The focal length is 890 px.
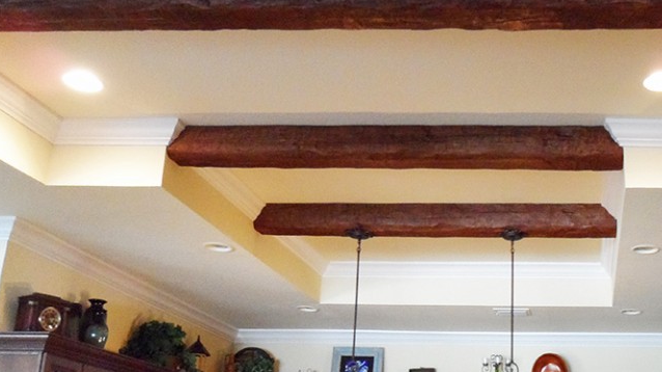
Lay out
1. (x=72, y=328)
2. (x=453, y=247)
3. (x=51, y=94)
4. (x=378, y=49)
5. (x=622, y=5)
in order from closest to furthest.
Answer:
(x=622, y=5) < (x=378, y=49) < (x=51, y=94) < (x=72, y=328) < (x=453, y=247)

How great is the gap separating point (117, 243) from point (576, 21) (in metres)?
3.13

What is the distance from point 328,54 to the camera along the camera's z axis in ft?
10.9

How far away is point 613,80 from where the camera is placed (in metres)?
3.38

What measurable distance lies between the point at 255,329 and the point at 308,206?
252 cm

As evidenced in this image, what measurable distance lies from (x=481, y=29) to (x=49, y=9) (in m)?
1.38

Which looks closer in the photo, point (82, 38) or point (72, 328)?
point (82, 38)

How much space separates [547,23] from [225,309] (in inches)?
176

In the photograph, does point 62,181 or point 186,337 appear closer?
point 62,181

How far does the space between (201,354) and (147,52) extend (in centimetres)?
343

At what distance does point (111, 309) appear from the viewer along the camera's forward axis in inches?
219

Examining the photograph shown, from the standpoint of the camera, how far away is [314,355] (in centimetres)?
734

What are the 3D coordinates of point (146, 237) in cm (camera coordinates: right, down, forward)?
(-99, 28, 488)

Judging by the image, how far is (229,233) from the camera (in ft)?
15.9

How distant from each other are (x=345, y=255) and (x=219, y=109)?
2432 millimetres

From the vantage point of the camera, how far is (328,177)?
480cm

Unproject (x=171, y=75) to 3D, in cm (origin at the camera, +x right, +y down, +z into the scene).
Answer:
(-64, -45, 363)

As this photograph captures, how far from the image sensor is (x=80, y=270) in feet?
17.2

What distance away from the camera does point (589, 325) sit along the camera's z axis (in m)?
6.53

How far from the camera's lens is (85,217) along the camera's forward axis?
4575 mm

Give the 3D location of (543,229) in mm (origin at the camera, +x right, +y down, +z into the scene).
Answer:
(1185, 241, 4922)

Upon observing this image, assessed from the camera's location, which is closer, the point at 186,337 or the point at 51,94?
the point at 51,94

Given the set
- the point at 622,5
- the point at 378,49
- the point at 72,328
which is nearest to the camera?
the point at 622,5
